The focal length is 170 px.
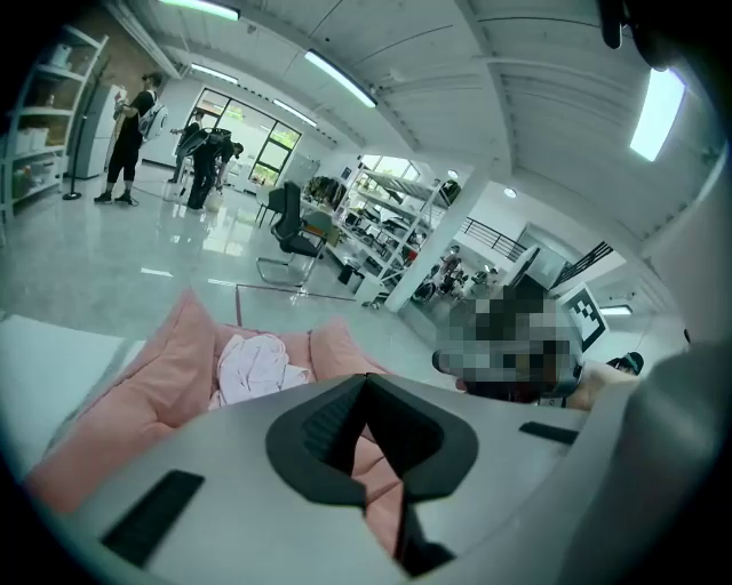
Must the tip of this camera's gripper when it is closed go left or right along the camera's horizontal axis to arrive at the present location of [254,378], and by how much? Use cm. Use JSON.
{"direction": "left", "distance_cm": 32.2}

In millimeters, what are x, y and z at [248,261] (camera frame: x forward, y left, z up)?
(1822, 1343, 311)

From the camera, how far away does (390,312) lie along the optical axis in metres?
2.775

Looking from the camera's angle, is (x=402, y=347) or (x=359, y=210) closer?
(x=402, y=347)

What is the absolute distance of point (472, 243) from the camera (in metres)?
7.525

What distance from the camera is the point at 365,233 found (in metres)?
3.258

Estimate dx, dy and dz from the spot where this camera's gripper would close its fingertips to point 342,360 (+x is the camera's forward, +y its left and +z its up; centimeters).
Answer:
(43.7, 7.4, -19.1)

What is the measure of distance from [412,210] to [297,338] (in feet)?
7.528

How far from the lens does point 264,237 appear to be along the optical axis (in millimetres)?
2636

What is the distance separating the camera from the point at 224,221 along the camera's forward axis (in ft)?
7.596

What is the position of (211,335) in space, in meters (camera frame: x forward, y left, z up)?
(0.380, 0.419, -0.134)

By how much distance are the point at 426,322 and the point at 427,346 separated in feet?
1.215

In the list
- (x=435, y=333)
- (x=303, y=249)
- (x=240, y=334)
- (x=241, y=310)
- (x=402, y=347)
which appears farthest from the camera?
(x=435, y=333)

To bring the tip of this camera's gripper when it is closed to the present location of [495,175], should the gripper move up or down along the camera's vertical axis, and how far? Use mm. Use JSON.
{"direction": "up", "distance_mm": 1750}

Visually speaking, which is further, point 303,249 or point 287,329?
point 303,249

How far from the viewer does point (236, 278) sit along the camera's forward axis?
1.463 meters

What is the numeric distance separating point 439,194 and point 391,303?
1.839 m

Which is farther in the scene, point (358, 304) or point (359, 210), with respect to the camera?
point (359, 210)

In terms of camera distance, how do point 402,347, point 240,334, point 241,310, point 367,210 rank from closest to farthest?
point 240,334 → point 241,310 → point 402,347 → point 367,210

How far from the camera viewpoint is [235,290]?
132.3 centimetres

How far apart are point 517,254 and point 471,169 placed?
20.446 feet

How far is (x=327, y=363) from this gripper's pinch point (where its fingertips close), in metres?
0.507

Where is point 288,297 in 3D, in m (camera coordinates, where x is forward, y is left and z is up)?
(1.682, 0.750, -0.106)

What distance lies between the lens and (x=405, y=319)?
9.172 feet

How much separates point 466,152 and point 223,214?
441.2 centimetres

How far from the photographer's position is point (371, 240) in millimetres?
3087

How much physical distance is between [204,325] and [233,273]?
4.707ft
